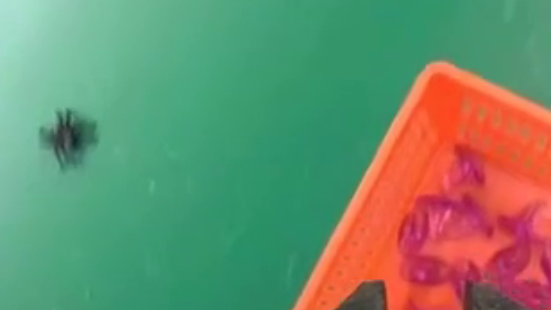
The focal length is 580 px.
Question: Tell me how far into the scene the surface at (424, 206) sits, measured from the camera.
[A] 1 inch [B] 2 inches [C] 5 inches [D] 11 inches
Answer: [D] 11 inches

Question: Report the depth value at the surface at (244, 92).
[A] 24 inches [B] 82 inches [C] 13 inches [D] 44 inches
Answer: [C] 13 inches

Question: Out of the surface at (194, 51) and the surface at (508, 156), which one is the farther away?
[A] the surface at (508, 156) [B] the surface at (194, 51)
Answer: [B] the surface at (194, 51)

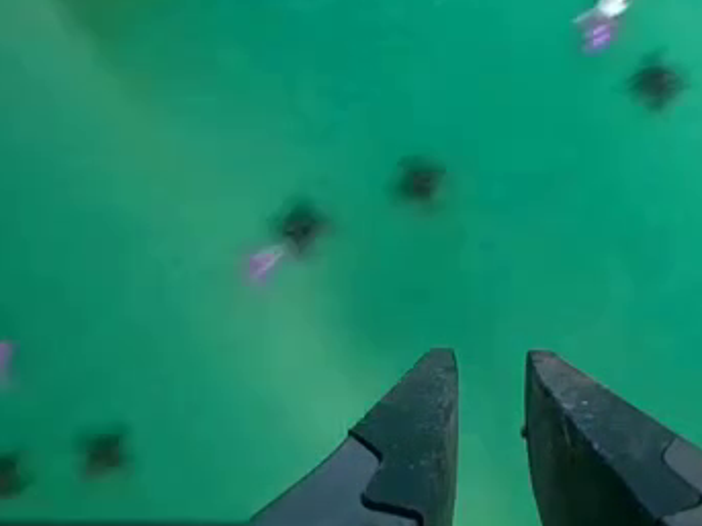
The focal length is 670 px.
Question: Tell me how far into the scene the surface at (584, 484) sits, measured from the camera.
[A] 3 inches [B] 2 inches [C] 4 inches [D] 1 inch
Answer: [A] 3 inches

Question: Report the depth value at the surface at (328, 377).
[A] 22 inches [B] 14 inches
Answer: [B] 14 inches

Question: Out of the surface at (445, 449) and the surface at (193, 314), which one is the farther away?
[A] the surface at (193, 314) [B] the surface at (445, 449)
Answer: [A] the surface at (193, 314)

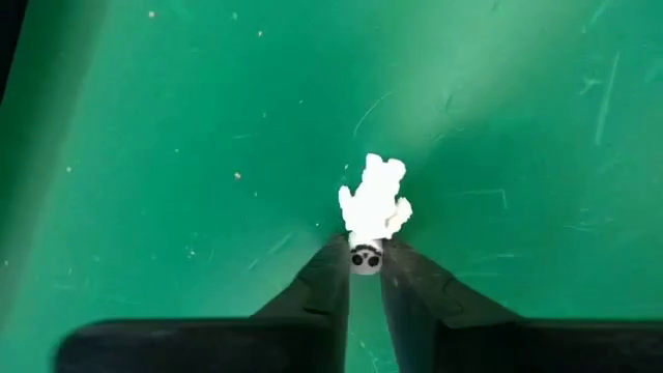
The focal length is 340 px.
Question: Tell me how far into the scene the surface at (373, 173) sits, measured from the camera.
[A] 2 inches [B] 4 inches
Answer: [B] 4 inches

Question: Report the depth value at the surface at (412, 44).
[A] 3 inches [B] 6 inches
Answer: [A] 3 inches

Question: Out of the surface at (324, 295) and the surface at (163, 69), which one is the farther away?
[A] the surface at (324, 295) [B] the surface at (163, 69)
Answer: [B] the surface at (163, 69)

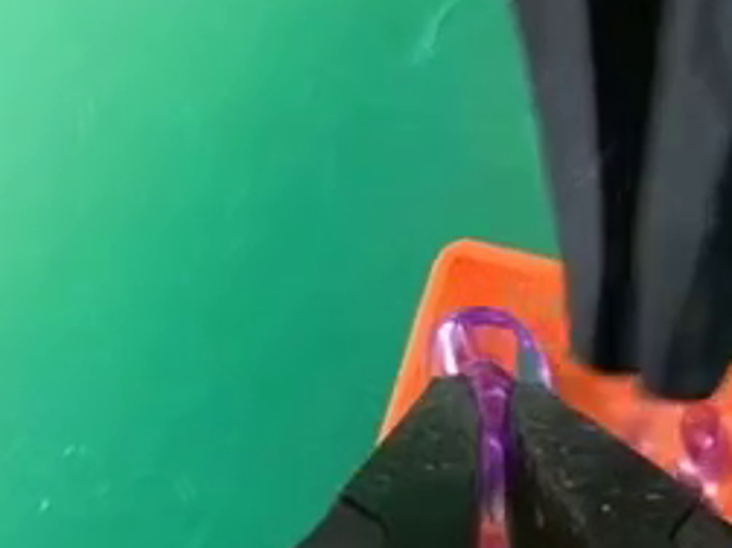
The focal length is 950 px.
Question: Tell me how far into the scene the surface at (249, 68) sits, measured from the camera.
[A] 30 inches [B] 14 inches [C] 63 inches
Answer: [B] 14 inches

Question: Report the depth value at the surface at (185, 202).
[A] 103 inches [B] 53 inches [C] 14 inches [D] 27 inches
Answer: [C] 14 inches

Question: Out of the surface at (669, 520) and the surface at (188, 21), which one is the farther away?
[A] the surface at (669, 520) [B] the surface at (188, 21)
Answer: [B] the surface at (188, 21)

